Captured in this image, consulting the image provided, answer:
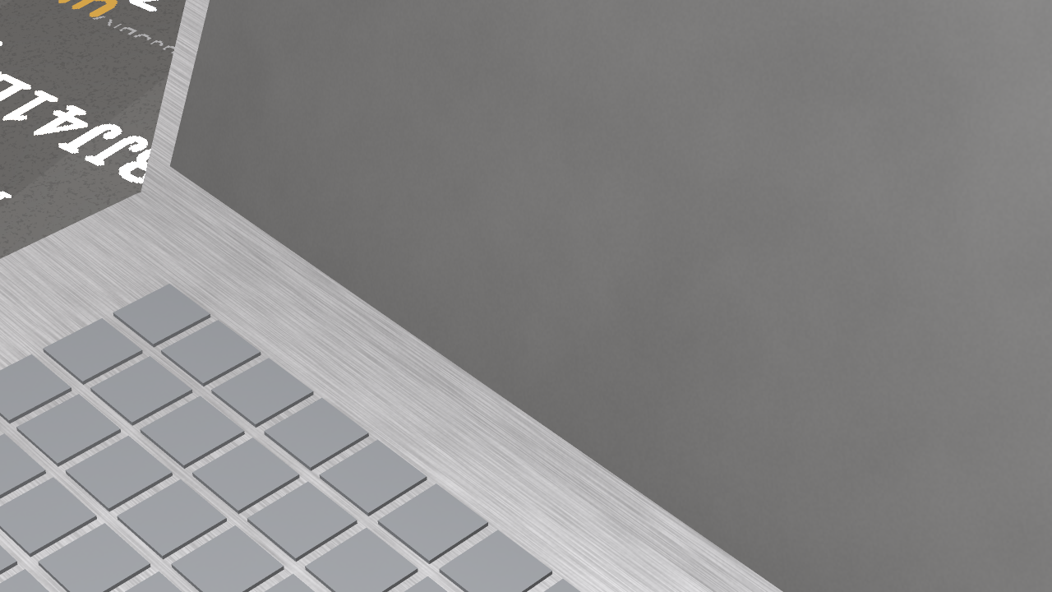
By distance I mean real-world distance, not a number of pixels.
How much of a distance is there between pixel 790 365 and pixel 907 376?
26 mm

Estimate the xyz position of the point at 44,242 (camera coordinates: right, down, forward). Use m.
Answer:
(-0.117, -0.013, 0.500)

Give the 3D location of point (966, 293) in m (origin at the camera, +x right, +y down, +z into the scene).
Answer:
(0.078, 0.000, 0.362)

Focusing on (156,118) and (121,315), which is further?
(156,118)

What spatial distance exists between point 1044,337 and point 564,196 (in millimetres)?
111

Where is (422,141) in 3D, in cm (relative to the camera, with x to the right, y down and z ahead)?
(-2.3, -3.4, 45.0)

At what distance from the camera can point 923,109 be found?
1.199ft

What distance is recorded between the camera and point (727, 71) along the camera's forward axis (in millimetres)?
393

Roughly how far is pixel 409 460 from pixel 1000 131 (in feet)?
0.488

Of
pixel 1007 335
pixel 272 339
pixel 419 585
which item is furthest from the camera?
pixel 272 339

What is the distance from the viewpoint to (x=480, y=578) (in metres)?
0.408

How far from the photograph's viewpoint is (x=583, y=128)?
0.419 m

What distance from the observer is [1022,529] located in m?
0.359

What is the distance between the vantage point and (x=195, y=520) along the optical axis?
1.383 feet

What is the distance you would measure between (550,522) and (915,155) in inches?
4.37

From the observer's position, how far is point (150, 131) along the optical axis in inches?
22.06

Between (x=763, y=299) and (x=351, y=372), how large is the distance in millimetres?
110

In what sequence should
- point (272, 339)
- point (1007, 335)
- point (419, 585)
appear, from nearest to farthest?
point (1007, 335)
point (419, 585)
point (272, 339)

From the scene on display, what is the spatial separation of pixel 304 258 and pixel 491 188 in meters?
0.063

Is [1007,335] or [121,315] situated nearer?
[1007,335]

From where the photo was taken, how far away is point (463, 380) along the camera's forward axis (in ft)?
1.471

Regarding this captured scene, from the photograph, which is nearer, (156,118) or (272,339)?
(272,339)

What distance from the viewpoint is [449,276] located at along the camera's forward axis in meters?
0.448
